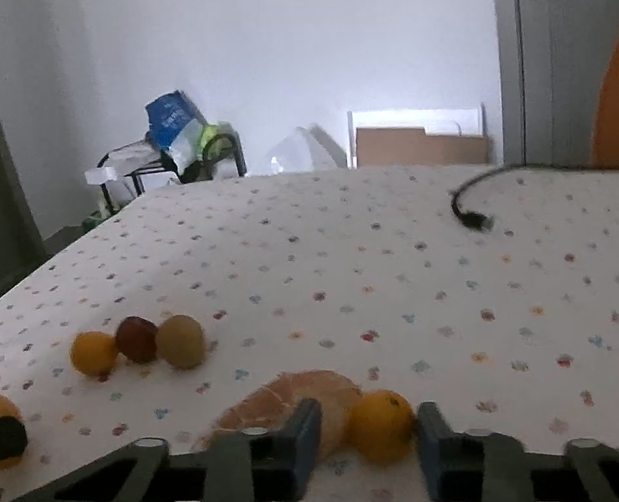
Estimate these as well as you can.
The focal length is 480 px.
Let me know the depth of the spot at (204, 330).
The camera is 26.3 cm from the spot at (204, 330).
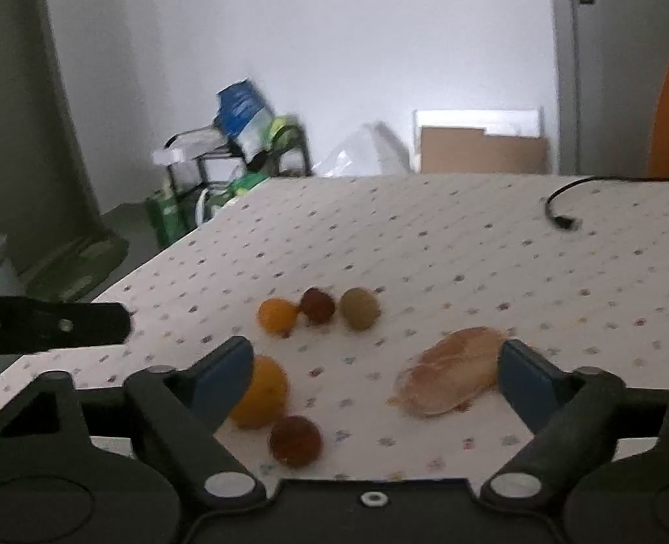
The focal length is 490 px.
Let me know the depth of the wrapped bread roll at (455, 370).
The camera is 24.9 cm from the wrapped bread roll at (455, 370).
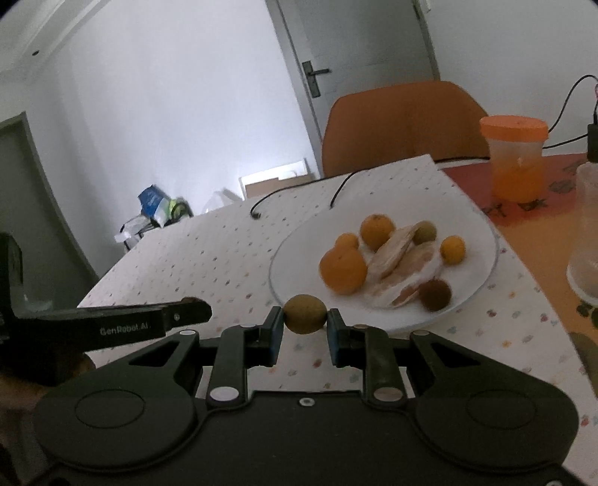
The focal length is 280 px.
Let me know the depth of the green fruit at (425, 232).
The camera is 26.5 cm from the green fruit at (425, 232).
